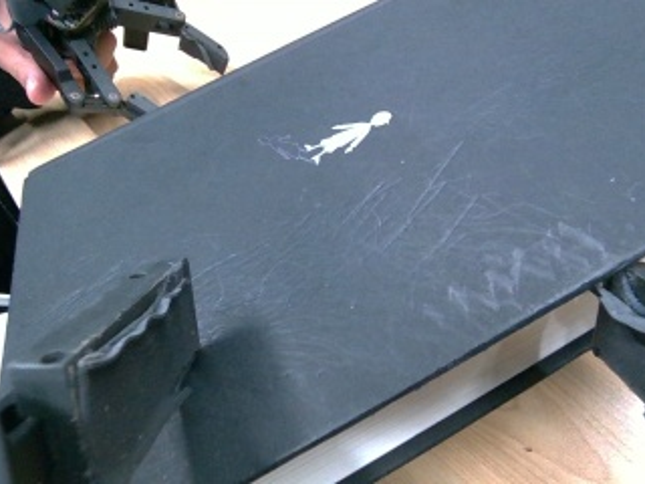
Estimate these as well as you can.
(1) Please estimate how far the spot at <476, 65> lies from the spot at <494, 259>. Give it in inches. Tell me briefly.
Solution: Estimated: 3.5 inches.
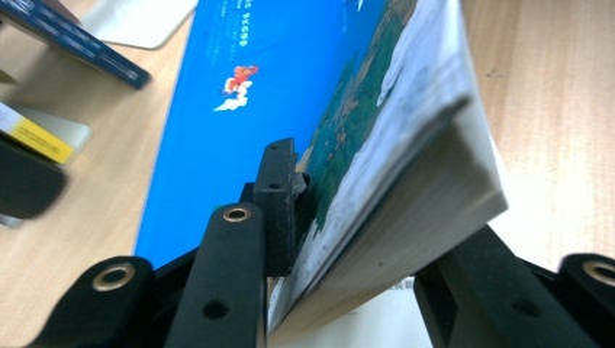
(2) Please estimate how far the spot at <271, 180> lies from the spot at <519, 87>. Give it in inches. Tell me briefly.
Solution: Estimated: 6.6 inches.
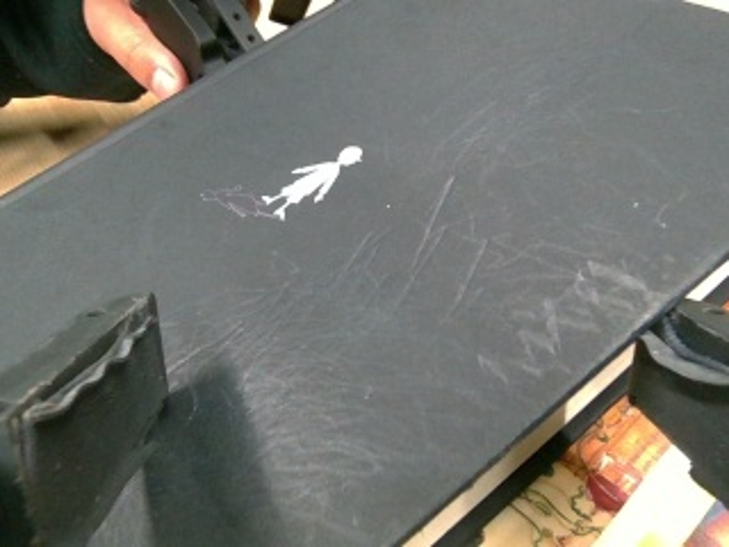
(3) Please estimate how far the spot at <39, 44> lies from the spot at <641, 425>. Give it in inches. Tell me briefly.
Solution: Estimated: 11.2 inches.
